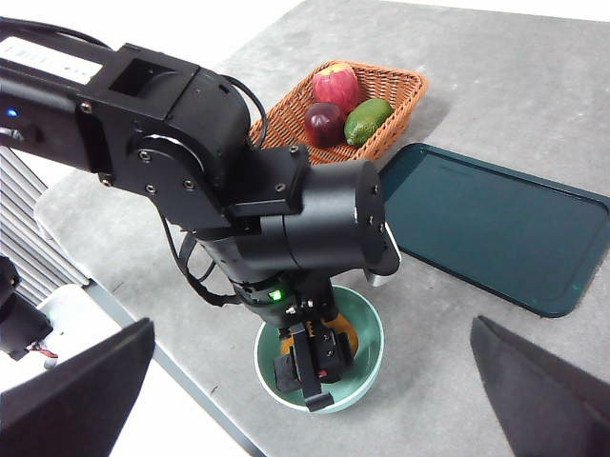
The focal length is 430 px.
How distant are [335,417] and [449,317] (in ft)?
0.482

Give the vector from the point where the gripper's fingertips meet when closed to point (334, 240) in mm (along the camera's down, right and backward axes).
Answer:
(-22, 11, -110)

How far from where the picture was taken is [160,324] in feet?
1.685

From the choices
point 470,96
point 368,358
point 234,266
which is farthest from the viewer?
point 470,96

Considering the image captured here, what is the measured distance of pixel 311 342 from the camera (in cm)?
33.2

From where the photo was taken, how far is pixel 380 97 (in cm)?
64.5

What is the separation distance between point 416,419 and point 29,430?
35.8 cm

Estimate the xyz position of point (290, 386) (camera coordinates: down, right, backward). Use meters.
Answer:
(0.125, -0.018, -0.339)

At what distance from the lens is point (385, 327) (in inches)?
17.31

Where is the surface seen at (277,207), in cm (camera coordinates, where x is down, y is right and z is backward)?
(-1.1, -1.9, -22.9)

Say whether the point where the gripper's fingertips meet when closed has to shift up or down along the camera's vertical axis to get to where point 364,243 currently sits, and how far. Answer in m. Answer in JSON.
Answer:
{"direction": "up", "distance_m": 0.021}

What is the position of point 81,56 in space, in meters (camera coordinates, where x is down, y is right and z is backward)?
(-0.084, -0.113, -0.211)

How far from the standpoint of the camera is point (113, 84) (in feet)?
0.665

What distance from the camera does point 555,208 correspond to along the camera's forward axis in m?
0.473

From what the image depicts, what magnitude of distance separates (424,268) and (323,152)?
0.243 m

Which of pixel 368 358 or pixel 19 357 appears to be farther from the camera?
pixel 19 357

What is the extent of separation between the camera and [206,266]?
55.5cm

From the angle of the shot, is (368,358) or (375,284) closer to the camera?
(375,284)

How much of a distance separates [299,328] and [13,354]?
408mm

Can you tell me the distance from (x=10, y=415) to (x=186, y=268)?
0.266 metres

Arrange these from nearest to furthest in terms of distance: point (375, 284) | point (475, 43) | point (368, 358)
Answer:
1. point (375, 284)
2. point (368, 358)
3. point (475, 43)

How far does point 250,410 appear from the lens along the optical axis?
41.9cm

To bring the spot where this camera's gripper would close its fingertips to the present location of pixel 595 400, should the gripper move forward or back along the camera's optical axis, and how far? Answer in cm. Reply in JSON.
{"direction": "back", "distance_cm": 4.5}

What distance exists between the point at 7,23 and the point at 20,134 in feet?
0.186

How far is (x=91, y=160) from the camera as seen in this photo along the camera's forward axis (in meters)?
0.218

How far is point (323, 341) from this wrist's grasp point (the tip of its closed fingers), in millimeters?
216

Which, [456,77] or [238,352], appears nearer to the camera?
[238,352]
